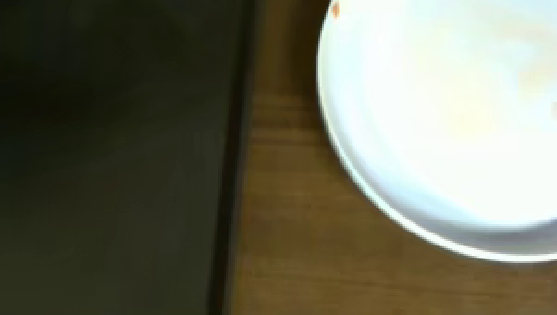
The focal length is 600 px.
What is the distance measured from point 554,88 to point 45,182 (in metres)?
0.28

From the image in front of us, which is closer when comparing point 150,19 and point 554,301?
point 554,301

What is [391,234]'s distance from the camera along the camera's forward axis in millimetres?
317

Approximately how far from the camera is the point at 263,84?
0.34m

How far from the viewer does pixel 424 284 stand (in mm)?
310

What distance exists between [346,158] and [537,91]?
0.11 meters

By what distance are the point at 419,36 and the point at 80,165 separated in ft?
0.65

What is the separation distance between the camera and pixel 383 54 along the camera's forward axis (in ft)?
1.08

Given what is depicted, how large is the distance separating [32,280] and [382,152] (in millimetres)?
199

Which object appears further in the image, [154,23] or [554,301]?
[154,23]

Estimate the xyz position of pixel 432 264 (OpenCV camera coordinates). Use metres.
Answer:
(0.077, 0.054, 0.313)

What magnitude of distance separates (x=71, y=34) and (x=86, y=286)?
14.9cm

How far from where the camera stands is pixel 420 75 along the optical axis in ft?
1.07

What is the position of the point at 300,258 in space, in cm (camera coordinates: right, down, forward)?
(1.1, 5.2, 31.5)

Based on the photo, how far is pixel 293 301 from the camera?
309 mm

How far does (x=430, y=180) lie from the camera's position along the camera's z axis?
0.32 metres

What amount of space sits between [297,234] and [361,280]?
40mm

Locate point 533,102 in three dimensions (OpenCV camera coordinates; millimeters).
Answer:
(130, -28, 324)

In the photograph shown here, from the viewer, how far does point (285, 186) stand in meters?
0.32

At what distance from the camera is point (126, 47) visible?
34.7 cm
